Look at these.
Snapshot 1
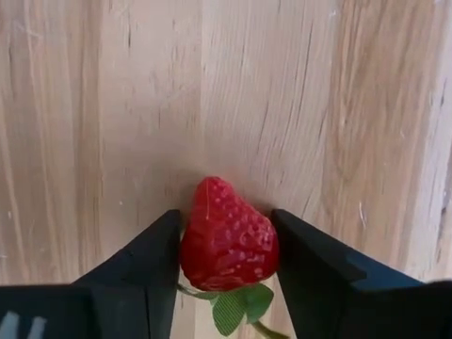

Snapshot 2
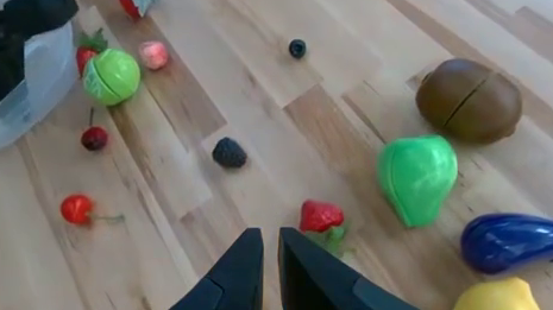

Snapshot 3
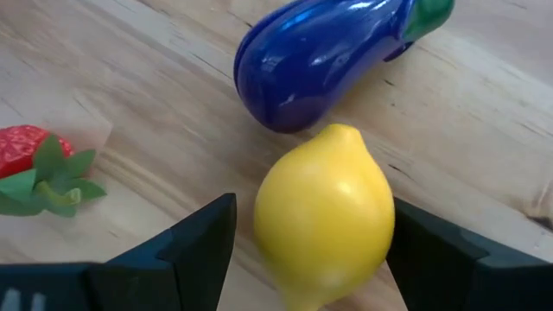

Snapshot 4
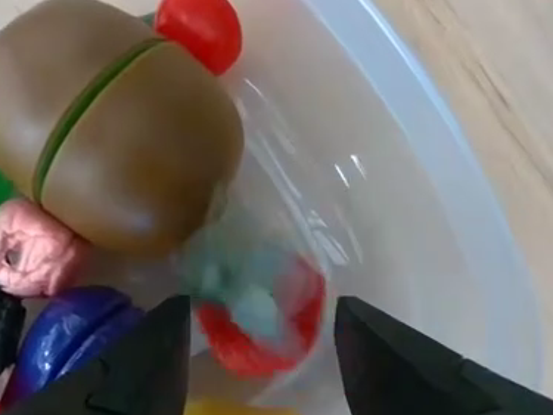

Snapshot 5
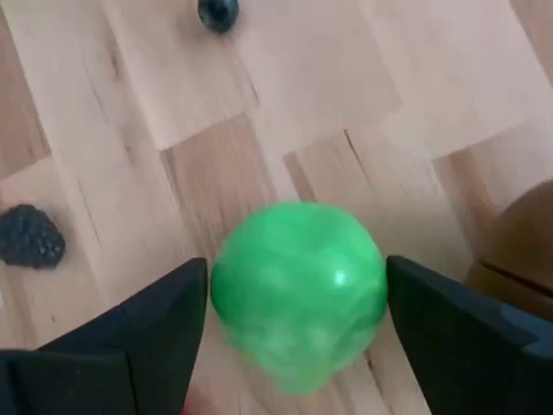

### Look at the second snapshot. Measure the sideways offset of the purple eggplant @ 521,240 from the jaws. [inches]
6.3 in right.

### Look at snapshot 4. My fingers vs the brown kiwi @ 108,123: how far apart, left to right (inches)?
1.4 in left, more or less.

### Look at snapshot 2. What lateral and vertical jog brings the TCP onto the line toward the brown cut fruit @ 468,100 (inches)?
Needs 5.5 in right and 0.6 in up to point at the brown cut fruit @ 468,100.

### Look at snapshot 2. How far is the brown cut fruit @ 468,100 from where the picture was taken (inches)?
9.8 in, roughly.

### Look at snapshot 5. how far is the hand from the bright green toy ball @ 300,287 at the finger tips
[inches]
Around 0.7 in, I'd say.

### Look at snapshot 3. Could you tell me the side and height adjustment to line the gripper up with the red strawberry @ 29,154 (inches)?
3.9 in left and 0.9 in up, then it's aligned.

